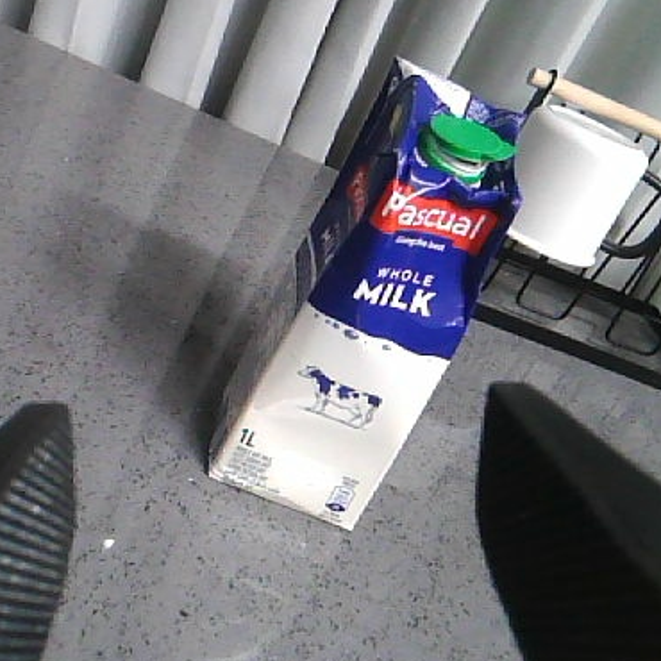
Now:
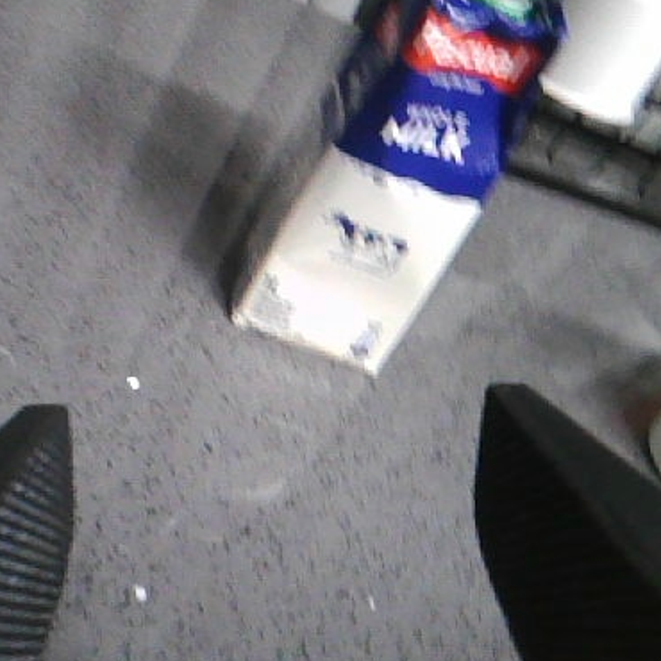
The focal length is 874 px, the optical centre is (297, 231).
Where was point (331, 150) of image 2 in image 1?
[304, 306]
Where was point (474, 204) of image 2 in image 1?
[443, 360]
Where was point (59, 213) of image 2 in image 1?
[39, 363]
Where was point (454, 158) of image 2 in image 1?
[421, 310]
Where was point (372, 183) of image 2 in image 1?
[344, 337]
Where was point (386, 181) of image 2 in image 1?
[358, 335]
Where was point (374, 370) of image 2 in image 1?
[350, 528]
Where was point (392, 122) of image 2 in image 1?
[361, 279]
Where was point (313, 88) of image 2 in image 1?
[288, 231]
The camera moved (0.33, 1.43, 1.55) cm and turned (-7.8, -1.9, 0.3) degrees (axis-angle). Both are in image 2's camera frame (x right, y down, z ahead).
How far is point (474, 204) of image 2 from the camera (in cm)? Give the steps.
Same point in image 1: (443, 360)
Lens distortion: small
Corrected for the turn = (443, 360) rotated by (7.8, 1.9, -0.3) degrees = (472, 240)
Parallax in y = 240 - 204 = 36 px
Pixels from centre = 240 - 231 = 9 px
Depth = (focal length * move down - pixels from centre * move ahead) / parallax = (874 * 1.43 - 9 * 1.55) / 36 = (1249.82 - 13.95) / 36 = 1235.87 / 36 = 34.3 cm
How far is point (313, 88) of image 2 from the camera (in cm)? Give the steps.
Same point in image 1: (288, 231)
Lens distortion: small
Corrected for the turn = (288, 231) rotated by (7.8, 1.9, -0.3) degrees = (317, 111)
Parallax in y = 111 - 88 = 23 px
Pixels from centre = 111 - 231 = -120 px
Depth = (focal length * move down - pixels from centre * move ahead) / parallax = (874 * 1.43 - (-120) * 1.55) / 23 = (1249.82 - (-186)) / 23 = 1435.82 / 23 = 62.4 cm
